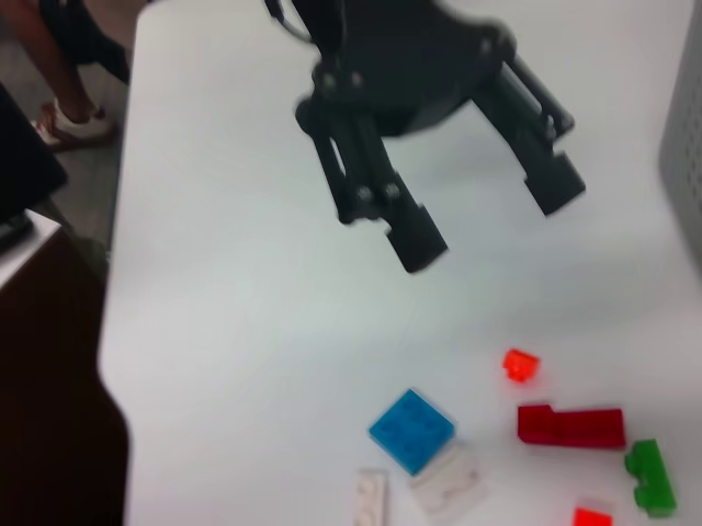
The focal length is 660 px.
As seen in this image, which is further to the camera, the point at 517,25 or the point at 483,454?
the point at 517,25

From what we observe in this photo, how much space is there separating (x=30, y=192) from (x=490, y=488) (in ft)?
1.732

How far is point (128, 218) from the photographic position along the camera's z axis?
46.4 centimetres

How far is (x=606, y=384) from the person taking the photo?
0.342 metres

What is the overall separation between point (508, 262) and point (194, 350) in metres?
0.192

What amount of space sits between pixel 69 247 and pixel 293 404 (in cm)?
52.5

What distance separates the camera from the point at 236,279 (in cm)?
41.7

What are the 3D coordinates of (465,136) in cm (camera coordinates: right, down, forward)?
(7.5, -9.0, 46.1)

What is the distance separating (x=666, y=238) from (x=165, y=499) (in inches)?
12.22

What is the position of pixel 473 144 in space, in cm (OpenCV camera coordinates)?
(7.9, -8.4, 45.6)

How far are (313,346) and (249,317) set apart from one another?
47 millimetres

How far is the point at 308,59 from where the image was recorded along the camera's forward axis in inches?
21.18

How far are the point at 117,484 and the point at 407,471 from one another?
2.608 feet

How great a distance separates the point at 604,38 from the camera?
498 mm

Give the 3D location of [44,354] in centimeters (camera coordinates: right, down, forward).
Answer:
(-37.1, 10.5, 79.5)

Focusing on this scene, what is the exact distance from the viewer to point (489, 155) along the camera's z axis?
1.467 ft

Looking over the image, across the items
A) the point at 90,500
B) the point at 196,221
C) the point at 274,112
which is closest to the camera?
the point at 196,221

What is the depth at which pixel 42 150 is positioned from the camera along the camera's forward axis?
63.2cm

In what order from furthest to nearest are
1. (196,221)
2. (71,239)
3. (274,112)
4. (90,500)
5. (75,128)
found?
1. (75,128)
2. (90,500)
3. (71,239)
4. (274,112)
5. (196,221)

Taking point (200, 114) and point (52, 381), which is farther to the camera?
point (52, 381)

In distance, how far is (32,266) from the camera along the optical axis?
744 millimetres

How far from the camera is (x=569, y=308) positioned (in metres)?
0.370

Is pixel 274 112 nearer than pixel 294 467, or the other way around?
pixel 294 467
